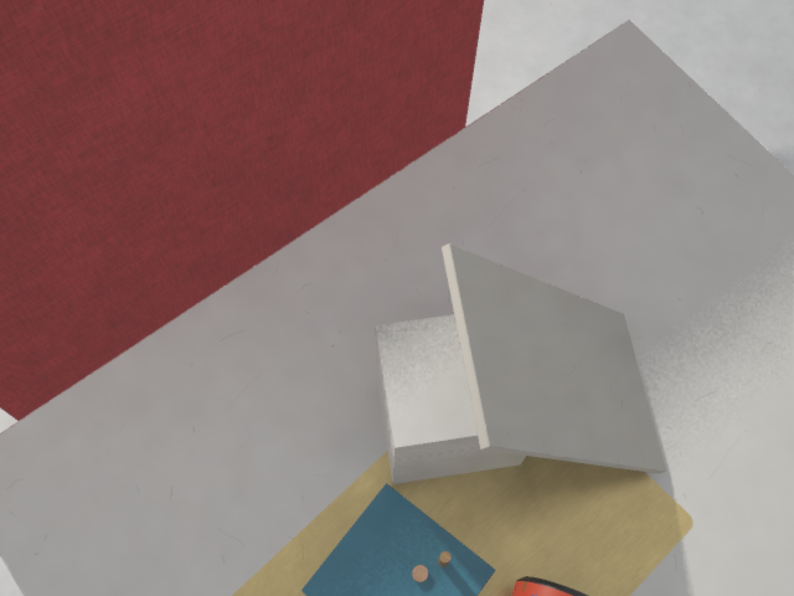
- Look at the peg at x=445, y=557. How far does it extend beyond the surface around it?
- 3 cm.
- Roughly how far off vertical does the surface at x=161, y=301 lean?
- 0 degrees.
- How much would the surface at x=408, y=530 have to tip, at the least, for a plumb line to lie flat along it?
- 90 degrees.
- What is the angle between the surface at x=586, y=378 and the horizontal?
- 48 degrees.
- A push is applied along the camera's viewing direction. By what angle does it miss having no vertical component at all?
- 67 degrees.
